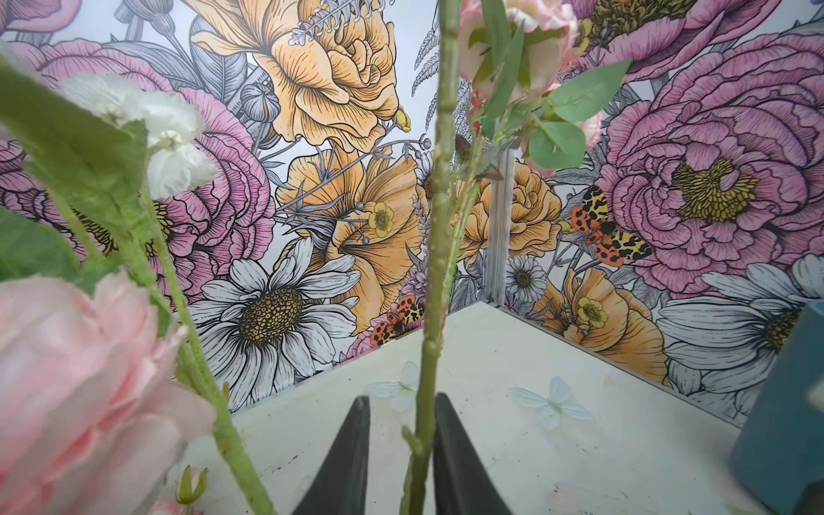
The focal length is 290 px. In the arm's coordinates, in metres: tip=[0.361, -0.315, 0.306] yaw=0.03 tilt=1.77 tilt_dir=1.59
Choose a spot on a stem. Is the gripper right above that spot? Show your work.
Stem: at (422, 456)
Spot straight below the gripper: (400, 473)
Error right in the image ≈ 0.008 m
Error up in the image ≈ -0.004 m
Image right, in the arm's axes = (cos(yaw), sin(yaw)) = (cos(0.03), sin(0.03)) = (1.000, 0.030)
Image up, in the arm's axes = (-sin(yaw), cos(yaw)) = (-0.030, 1.000)
Move = error right × image right + error up × image up = 0.008 × (1.000, 0.030) + (-0.004) × (-0.030, 1.000) = (0.008, -0.004) m
Target = tip + move = (0.361, -0.315) + (0.008, -0.004) = (0.369, -0.319) m
Length of the move = √(0.008² + (-0.004)²) = 0.009 m
Lined up (within 0.02 m)? 0.009 < 0.02, so yes
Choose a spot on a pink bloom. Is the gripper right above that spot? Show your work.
Pink bloom: at (219, 222)
Spot straight below the gripper: (400, 473)
Error right in the image ≈ -0.261 m
Error up in the image ≈ 0.345 m
Image right, in the arm's axes = (cos(yaw), sin(yaw)) = (cos(0.03), sin(0.03)) = (1.000, 0.030)
Image up, in the arm's axes = (-sin(yaw), cos(yaw)) = (-0.030, 1.000)
Move = error right × image right + error up × image up = -0.261 × (1.000, 0.030) + 0.345 × (-0.030, 1.000) = (-0.271, 0.337) m
Target = tip + move = (0.361, -0.315) + (-0.271, 0.337) = (0.090, 0.022) m
Length of the move = √((-0.271)² + 0.337²) = 0.432 m
Lined up (within 0.02 m)? 0.432 ≥ 0.02, so no
